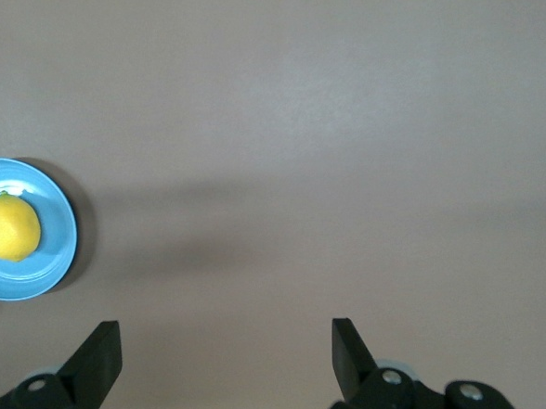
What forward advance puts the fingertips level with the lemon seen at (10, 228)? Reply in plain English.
28.4 cm ahead.
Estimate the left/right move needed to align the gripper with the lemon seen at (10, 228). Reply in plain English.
28.7 cm left, approximately.
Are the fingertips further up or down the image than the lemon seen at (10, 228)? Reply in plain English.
In the image, the fingertips appear further down.
